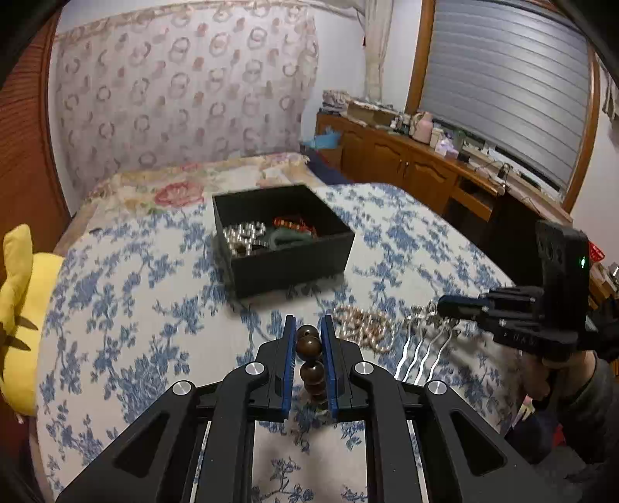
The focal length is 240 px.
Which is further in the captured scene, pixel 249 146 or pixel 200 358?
pixel 249 146

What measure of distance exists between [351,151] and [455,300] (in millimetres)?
1872

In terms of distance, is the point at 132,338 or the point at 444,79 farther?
the point at 444,79

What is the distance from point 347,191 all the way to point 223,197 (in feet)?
0.868

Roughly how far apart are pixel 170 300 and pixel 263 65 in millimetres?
2122

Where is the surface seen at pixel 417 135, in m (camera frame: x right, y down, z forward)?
(0.794, -0.941, 1.439)

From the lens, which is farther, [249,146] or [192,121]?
[249,146]

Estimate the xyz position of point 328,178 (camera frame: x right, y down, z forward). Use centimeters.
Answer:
(10.3, -44.7, 120.8)

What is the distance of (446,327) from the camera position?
227mm

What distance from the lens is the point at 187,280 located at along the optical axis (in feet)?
0.784

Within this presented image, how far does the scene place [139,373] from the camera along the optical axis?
151 millimetres

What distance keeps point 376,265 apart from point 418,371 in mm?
146

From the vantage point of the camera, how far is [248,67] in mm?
1425

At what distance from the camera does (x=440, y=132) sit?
1298 mm

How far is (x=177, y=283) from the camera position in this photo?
234 mm

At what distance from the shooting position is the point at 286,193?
31.6 centimetres

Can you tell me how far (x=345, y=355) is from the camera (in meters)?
0.087
